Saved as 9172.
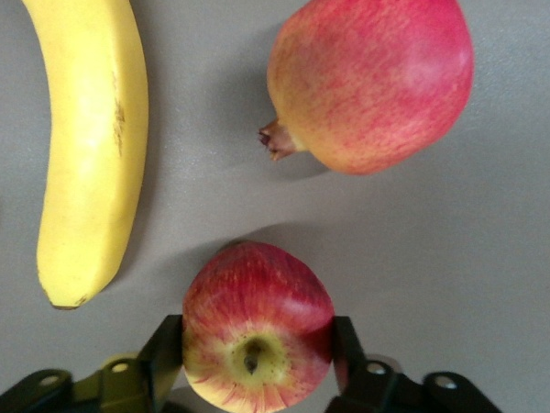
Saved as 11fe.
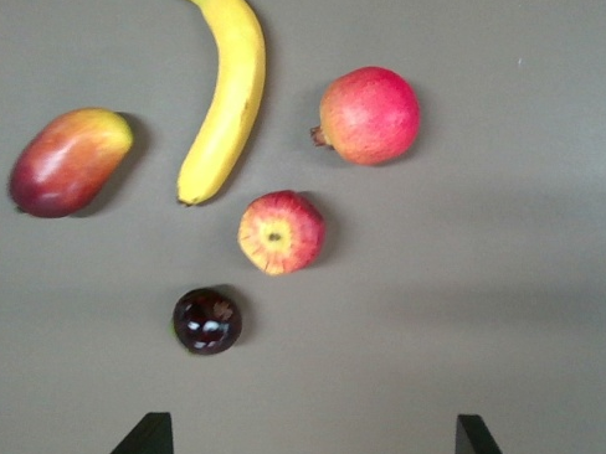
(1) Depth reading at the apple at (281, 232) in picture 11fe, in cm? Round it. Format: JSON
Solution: {"result_cm": 38}
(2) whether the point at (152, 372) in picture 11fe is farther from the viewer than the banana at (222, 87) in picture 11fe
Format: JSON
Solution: {"result": true}
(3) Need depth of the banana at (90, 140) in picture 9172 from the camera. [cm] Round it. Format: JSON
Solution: {"result_cm": 14}
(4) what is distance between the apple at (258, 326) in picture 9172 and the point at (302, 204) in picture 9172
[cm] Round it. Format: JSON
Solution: {"result_cm": 7}
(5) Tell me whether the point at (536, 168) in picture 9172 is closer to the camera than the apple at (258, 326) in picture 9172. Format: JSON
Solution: {"result": false}
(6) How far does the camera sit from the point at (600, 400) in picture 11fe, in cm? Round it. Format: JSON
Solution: {"result_cm": 41}
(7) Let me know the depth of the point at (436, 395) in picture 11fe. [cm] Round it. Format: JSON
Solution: {"result_cm": 44}
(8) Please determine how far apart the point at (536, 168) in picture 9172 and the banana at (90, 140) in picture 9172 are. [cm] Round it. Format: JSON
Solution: {"result_cm": 22}
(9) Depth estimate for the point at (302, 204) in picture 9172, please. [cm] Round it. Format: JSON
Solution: {"result_cm": 19}
